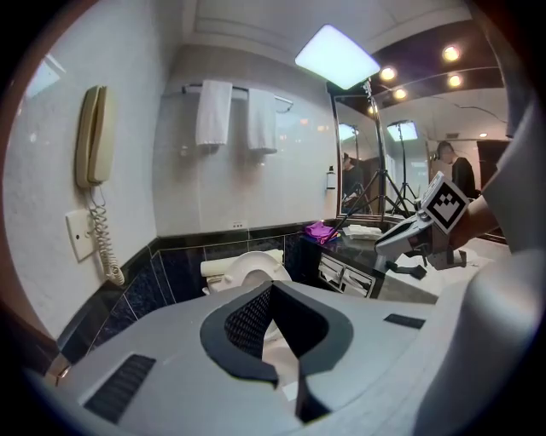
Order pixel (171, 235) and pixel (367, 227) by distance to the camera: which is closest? Pixel (171, 235) is nearer.
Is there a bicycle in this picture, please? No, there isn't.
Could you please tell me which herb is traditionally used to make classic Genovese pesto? Fresh basil.
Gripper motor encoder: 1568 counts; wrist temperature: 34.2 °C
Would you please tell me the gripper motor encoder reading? The gripper motor encoder reads 1568 counts.
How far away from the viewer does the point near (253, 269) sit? Roughly 48.4 centimetres from the viewpoint.
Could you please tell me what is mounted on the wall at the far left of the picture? It is a beige corded telephone.
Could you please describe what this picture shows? It is a wide-angle view from a gripper in a bathroom with pale walls and dark lower tiles, showing a wall phone, hanging towels, a large mirror and a bright lamp.
